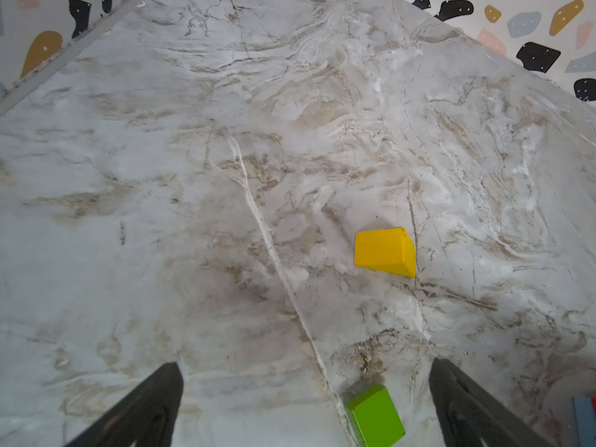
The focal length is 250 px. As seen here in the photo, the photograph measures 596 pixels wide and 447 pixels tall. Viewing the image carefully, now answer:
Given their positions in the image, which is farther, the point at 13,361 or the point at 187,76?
the point at 187,76

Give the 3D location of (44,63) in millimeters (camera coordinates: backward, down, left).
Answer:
(-289, -159, 270)

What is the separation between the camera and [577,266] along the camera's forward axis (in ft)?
0.848

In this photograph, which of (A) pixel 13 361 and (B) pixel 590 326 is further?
(B) pixel 590 326

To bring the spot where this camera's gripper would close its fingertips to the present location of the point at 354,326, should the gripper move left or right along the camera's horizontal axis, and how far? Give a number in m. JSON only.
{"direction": "right", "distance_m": 0.042}

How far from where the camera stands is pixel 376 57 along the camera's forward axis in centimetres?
32.0

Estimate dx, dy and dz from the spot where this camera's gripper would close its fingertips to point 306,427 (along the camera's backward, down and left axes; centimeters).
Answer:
(-7.3, 7.4, -0.3)

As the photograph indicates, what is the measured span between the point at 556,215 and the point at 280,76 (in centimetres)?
34.8

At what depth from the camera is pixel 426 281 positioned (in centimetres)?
22.0

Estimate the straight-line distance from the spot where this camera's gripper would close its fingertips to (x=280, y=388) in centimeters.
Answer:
9.6

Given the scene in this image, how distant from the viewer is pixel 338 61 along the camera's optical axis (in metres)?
0.304

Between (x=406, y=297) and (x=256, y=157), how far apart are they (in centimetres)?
17.7

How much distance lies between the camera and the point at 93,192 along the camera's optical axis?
0.200 metres

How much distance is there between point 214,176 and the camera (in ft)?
0.727

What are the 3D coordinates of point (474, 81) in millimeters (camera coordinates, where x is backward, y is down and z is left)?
(-343, -182, -243)

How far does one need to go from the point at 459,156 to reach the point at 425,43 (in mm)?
174

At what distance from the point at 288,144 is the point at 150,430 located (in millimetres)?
218

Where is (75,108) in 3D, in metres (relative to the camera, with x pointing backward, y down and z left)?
(-0.223, -0.089, 0.186)

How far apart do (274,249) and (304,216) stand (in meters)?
0.039

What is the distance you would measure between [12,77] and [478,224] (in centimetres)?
49.2

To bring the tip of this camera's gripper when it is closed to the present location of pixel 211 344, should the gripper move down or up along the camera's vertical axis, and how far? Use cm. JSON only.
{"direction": "down", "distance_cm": 2.4}

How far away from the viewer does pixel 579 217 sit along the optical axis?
11.26 inches

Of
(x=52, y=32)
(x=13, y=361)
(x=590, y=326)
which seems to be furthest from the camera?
(x=52, y=32)

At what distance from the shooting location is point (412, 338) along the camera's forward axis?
0.653ft

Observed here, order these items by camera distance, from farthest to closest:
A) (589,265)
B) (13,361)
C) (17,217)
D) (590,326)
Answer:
(589,265) > (590,326) > (17,217) > (13,361)

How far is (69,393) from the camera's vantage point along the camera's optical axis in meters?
0.153

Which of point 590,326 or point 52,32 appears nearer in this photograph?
point 590,326
